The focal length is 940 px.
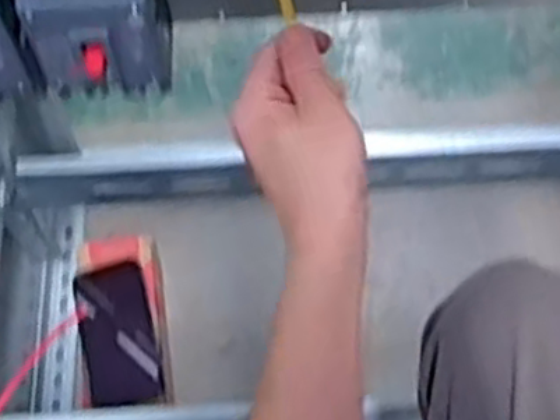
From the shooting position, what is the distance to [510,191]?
3.601 feet

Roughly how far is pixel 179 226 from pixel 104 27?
602 millimetres

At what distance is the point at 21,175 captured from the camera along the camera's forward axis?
811 mm

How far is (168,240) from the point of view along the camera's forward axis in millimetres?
1121

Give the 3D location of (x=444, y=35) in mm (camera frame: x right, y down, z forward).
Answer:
(212, -225, 1195)

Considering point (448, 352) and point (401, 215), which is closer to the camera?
point (448, 352)

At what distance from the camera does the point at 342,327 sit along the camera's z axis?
473 mm

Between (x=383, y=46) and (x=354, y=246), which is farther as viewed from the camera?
(x=383, y=46)

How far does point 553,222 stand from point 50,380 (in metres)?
0.58

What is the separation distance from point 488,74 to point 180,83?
38.6 cm

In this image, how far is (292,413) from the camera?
1.483 feet

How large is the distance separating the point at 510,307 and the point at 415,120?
23.84 inches

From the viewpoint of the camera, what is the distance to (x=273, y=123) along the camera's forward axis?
498 mm

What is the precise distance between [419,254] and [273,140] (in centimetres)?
63.6

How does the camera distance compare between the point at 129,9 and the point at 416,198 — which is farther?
the point at 416,198

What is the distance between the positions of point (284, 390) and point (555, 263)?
66.5 cm

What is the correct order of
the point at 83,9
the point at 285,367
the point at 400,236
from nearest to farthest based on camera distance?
the point at 285,367, the point at 83,9, the point at 400,236

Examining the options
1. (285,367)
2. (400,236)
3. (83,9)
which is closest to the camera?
(285,367)

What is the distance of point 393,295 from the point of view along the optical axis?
1086 millimetres

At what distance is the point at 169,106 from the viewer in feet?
3.78

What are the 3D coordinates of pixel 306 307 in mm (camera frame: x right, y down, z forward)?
(13, 49, 469)

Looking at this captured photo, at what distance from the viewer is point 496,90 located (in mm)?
1157

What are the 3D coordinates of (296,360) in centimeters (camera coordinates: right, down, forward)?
(0.8, 7.4, 46.1)
